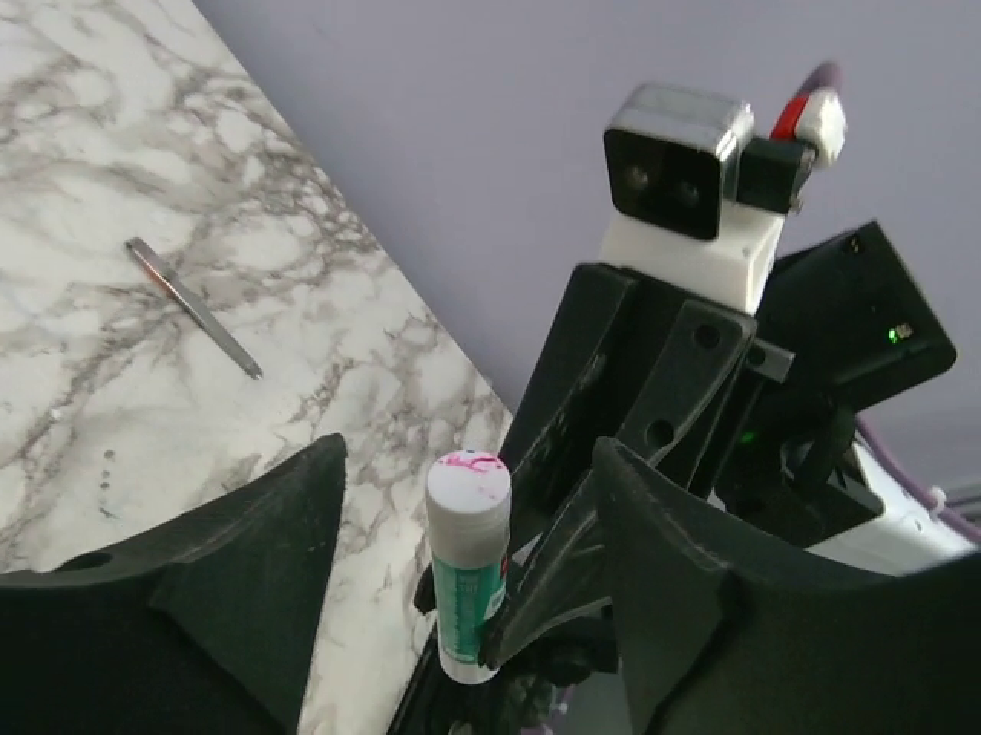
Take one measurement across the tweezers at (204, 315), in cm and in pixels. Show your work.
True size ≈ 13.0 cm
Edges: (129, 240), (261, 372)
Apparent size = √((261 - 129)² + (372 - 240)²) = 187 px
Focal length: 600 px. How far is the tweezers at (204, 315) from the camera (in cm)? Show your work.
Distance = focal length × true size / apparent size = 600 × 13.0 / 187 = 41.7 cm
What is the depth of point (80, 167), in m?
0.424
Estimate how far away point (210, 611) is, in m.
0.078
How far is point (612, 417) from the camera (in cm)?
20.9
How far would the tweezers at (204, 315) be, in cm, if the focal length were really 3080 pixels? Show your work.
Distance = focal length × true size / apparent size = 3080 × 13.0 / 187 = 214.1 cm
